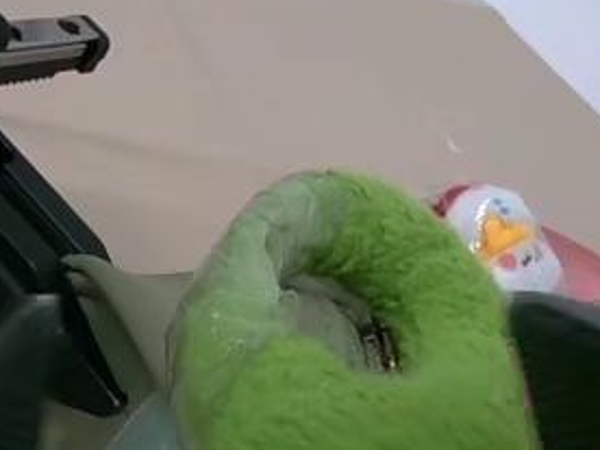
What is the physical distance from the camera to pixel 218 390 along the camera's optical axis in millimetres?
99

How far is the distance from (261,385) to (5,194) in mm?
79

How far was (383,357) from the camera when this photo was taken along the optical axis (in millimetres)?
119

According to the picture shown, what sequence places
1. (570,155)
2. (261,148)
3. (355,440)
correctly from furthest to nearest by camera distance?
(570,155)
(261,148)
(355,440)

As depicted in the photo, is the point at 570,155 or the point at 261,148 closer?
the point at 261,148

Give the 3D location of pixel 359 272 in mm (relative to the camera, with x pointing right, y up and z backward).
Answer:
(8, -7, -125)

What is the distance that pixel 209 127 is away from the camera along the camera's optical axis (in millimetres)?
459

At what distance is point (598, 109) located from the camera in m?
0.77

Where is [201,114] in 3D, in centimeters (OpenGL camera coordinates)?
(-5.4, 6.0, -46.4)

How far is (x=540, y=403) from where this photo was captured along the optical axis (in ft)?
0.34

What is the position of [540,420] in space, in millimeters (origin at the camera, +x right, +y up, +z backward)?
(27, -22, -102)

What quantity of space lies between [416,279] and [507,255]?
305mm

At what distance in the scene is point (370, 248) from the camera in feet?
0.41

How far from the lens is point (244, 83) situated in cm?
51.3

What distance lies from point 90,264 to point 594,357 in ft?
0.28

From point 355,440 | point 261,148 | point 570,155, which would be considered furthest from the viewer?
point 570,155

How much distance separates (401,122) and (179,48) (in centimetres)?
15.7

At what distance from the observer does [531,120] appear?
691 mm

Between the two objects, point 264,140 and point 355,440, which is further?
point 264,140

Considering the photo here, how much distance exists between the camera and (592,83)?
772 millimetres

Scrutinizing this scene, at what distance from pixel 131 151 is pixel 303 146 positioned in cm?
11.4

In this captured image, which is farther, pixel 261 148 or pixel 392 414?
pixel 261 148
